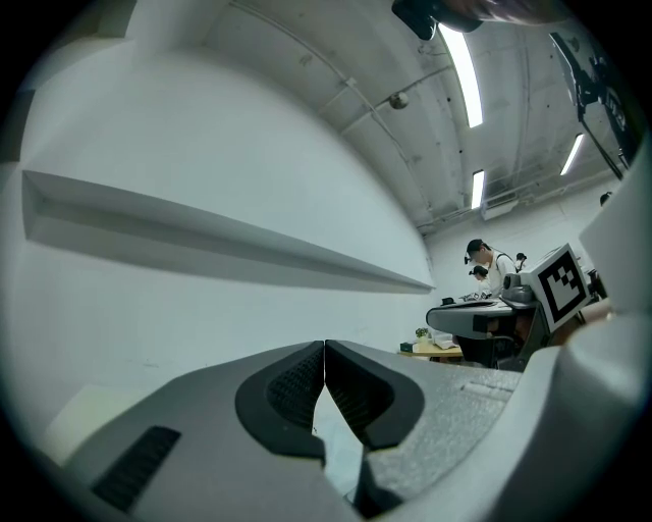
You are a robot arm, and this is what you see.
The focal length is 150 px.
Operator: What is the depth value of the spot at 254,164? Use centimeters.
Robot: 54.0 centimeters.
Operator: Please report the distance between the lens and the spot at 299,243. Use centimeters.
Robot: 62.5 centimeters.
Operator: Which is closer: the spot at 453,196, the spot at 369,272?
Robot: The spot at 369,272.
